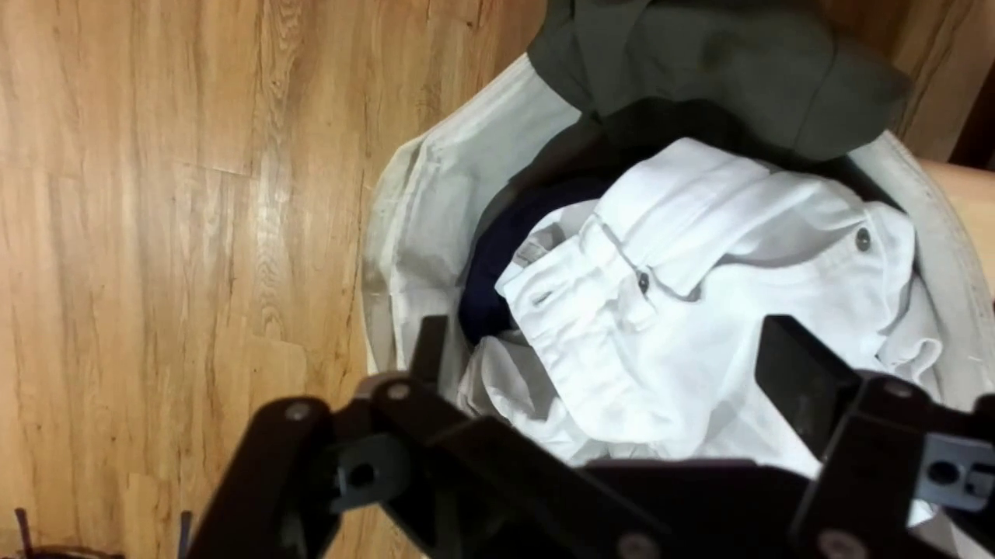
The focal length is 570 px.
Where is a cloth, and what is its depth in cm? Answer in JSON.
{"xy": [731, 72], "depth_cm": 23.1}
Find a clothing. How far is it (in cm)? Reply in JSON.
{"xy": [744, 243], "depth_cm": 24.1}
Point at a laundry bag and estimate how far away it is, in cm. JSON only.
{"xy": [451, 169], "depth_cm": 29.0}
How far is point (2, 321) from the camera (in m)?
1.226
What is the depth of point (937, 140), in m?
0.923
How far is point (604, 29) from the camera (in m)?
0.236
